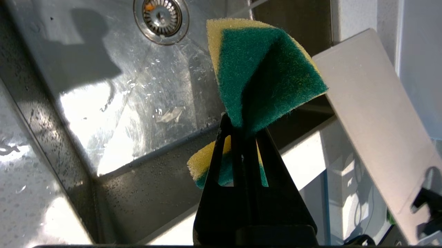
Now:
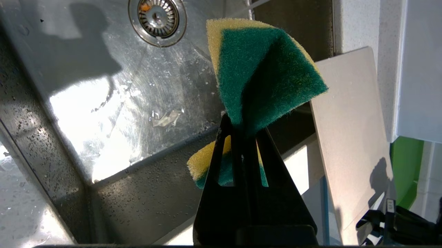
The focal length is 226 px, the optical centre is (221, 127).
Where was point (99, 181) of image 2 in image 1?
[103, 175]
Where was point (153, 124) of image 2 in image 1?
[156, 120]
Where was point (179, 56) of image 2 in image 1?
[181, 54]
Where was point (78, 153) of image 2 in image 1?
[84, 146]
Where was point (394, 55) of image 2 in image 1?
[392, 53]
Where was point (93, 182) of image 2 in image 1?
[98, 175]
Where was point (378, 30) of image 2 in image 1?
[376, 29]
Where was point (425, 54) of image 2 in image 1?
[422, 52]
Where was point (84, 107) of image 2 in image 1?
[90, 102]
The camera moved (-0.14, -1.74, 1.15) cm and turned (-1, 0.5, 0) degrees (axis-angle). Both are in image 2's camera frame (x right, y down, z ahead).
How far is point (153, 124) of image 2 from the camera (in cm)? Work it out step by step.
Same point in image 1: (156, 120)
Lens distortion: small
Corrected for the turn = (156, 120) rotated by (1, -0.5, 0) degrees = (154, 116)
Shift in y = 116 - 124 = -8 px, too small to triangulate
Estimated depth: about 46.3 cm
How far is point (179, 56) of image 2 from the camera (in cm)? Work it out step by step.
Same point in image 1: (181, 54)
Lens distortion: small
Corrected for the turn = (181, 54) rotated by (1, -0.5, 0) degrees = (179, 49)
Shift in y = 49 - 56 = -7 px, too small to triangulate
Estimated depth: about 47.3 cm
